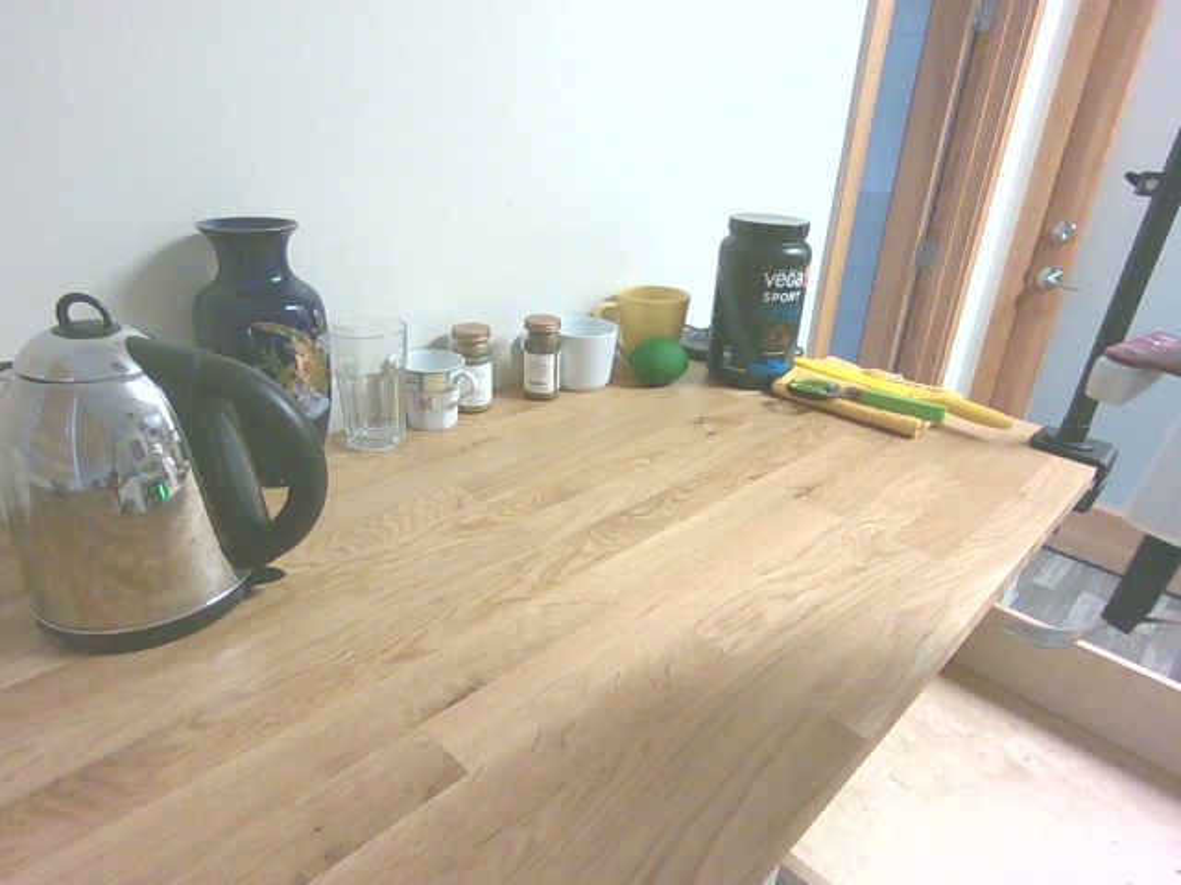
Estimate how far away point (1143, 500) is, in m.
0.363
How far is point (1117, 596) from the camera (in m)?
0.458
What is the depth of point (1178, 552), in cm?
42.2
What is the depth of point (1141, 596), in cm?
44.7
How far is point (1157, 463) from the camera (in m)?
0.357
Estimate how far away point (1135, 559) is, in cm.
44.2
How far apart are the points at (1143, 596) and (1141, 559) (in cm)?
2.5
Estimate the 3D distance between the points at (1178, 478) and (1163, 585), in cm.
12.3
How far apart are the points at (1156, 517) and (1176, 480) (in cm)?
2.1
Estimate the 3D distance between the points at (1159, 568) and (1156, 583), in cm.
1.1
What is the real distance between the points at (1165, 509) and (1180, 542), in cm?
1.8
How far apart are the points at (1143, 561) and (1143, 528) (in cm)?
9.5
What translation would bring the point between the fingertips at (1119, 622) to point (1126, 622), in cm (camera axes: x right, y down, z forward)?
-0.3, -0.3, -1.0
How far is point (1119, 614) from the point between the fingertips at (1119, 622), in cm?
1.2
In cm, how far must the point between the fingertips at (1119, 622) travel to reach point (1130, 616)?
1.5
